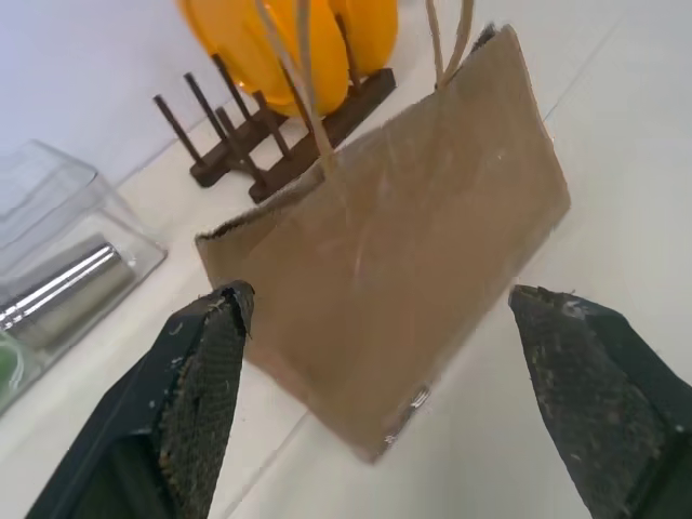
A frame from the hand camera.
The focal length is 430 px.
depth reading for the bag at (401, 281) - 206 millimetres
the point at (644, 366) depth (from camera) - 64 millimetres
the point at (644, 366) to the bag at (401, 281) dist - 143 millimetres
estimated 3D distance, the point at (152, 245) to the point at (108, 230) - 76 millimetres
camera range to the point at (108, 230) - 428 millimetres
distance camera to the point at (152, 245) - 389 millimetres
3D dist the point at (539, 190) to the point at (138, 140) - 443 millimetres
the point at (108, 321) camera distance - 344 millimetres
